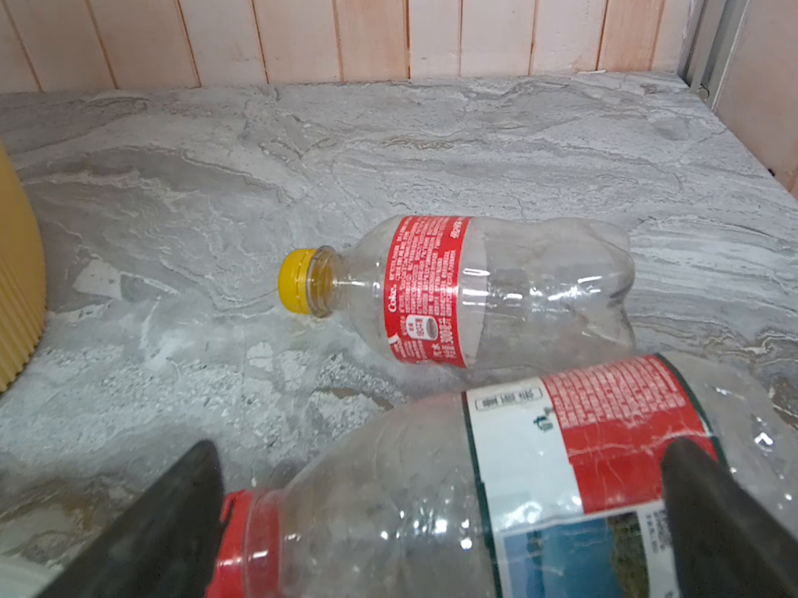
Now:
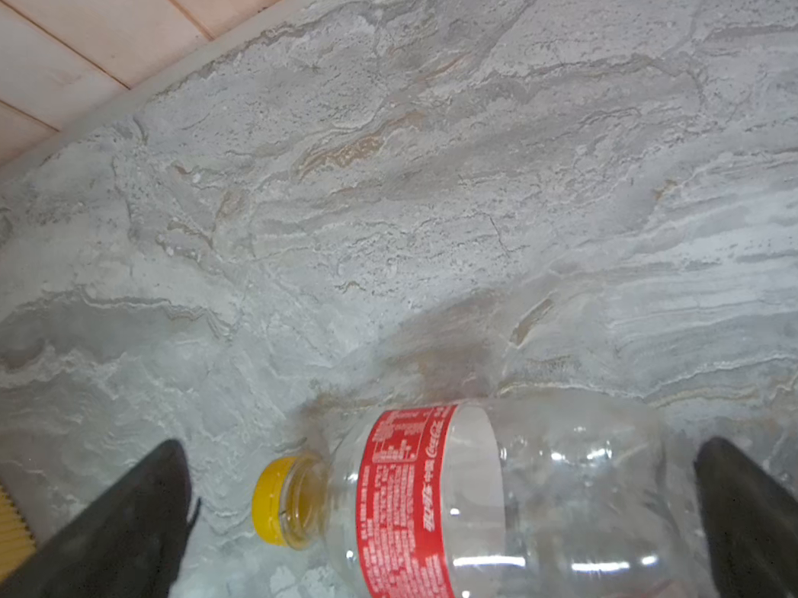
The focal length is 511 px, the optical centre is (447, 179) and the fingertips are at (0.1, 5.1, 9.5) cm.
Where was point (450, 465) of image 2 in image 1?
[470, 234]
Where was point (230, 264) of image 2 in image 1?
[310, 170]
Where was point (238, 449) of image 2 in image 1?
[264, 264]
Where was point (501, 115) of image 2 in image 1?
[542, 158]
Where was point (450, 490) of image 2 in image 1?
[468, 255]
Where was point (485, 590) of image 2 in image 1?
[479, 317]
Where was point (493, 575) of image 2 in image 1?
[490, 307]
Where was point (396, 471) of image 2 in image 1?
[425, 240]
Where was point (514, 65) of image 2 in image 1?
[557, 140]
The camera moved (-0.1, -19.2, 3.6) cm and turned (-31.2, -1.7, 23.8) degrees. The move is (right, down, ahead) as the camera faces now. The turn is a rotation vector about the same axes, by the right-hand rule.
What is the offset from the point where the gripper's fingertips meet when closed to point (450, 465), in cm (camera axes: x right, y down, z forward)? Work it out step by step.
In image 1: (470, 234)
Lens distortion: small
Without the rotation = (470, 234) rotated by (31.2, 1.7, -23.8) degrees = (448, -71)
Disparity in y = -71 - 465 = -536 px
Pixels from centre = -71 - 179 = -250 px
Depth = (focal length * move down - pixels from centre * move ahead) / disparity = (511 * (-19.2) - (-250) * 3.6) / (-536) = (-9811.2 - (-900)) / (-536) = -8911.2 / (-536) = 16.6 cm
Right of the camera: about 0.1 cm
Down from the camera: about 8.7 cm
Offset = (right, down, depth) - fingertips = (0.1, 8.7, 16.6) - (0.1, 5.1, 9.5) = (0.0, 3.6, 7.1) cm
If I closed now, would that point be between the fingertips? no
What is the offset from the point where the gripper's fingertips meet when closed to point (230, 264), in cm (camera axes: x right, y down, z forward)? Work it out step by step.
In image 1: (310, 170)
Lens distortion: small
Without the rotation = (310, 170) rotated by (31.2, 1.7, -23.8) degrees = (254, -65)
Disparity in y = -65 - 264 = -329 px
Pixels from centre = -65 - 179 = -244 px
Depth = (focal length * move down - pixels from centre * move ahead) / disparity = (511 * (-19.2) - (-244) * 3.6) / (-329) = (-9811.2 - (-878.4)) / (-329) = -8932.8 / (-329) = 27.2 cm
Right of the camera: about -11.5 cm
Down from the camera: about 4.2 cm
Offset = (right, down, depth) - fingertips = (-11.5, 4.2, 27.2) - (0.1, 5.1, 9.5) = (-11.6, -0.9, 17.7) cm
If I closed now, would that point be between the fingertips? no
